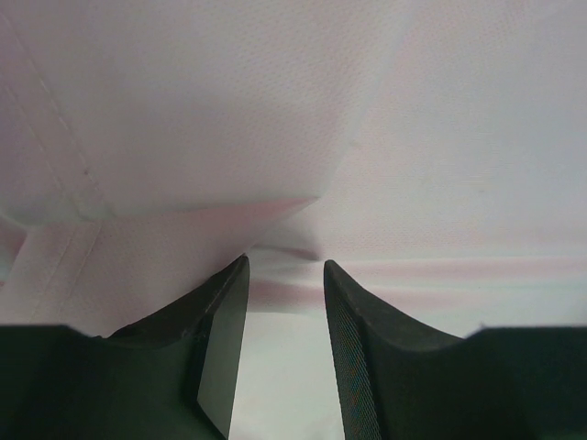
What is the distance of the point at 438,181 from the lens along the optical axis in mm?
155

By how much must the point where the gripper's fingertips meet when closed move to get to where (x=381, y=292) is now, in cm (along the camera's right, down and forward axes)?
(5.2, 1.9, 4.3)

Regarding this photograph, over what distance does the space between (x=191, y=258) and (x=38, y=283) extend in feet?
0.18

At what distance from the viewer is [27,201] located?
11.4cm

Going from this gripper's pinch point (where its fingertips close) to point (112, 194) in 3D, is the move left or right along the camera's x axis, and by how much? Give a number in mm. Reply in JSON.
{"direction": "left", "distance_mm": 57}

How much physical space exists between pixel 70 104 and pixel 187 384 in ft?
0.27

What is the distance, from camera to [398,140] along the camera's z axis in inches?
5.35

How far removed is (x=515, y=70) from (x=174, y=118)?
0.405ft

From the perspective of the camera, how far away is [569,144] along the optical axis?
0.536 ft

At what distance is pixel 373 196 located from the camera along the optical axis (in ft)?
0.49

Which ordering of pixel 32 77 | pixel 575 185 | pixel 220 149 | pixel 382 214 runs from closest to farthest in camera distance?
pixel 32 77 → pixel 220 149 → pixel 382 214 → pixel 575 185

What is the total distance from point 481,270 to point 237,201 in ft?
0.51

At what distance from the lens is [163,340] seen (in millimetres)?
65

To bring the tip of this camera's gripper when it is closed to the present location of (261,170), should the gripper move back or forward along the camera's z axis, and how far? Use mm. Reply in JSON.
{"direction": "back", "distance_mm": 22}

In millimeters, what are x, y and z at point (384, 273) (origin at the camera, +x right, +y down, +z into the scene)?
(50, 26, 183)

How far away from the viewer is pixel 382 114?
5.01 inches

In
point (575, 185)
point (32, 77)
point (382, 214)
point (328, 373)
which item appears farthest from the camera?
point (328, 373)

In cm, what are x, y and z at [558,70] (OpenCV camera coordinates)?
(10.5, -5.9, 13.7)

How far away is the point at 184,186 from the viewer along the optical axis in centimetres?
12.3

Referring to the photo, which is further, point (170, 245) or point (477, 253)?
point (477, 253)

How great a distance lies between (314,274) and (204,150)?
0.08 metres

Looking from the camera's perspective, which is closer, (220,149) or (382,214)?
(220,149)

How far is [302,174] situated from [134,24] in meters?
0.07

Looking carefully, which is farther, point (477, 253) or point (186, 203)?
point (477, 253)

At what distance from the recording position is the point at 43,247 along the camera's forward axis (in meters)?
0.13

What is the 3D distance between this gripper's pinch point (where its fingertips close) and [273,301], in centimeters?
3.0

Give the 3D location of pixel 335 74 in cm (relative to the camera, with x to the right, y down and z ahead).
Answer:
(1.6, -4.7, 11.4)
